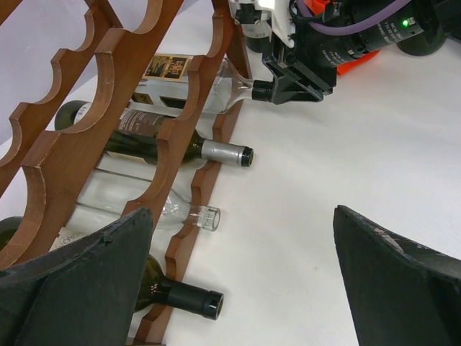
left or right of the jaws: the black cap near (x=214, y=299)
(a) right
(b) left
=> (b) left
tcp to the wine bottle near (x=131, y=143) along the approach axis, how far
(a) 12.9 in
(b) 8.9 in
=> (b) 8.9 in
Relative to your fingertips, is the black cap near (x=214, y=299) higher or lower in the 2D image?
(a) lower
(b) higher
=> (a) lower
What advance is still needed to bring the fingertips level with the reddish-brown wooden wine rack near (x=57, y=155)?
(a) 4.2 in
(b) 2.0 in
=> (b) 2.0 in
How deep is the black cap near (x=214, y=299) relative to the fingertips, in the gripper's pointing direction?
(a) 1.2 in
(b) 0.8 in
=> (a) 1.2 in
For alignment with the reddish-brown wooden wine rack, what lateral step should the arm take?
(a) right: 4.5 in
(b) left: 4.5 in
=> (b) left: 4.5 in
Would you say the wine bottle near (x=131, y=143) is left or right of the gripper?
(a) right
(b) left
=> (b) left
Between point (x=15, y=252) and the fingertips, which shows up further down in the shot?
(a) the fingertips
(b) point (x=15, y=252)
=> (b) point (x=15, y=252)
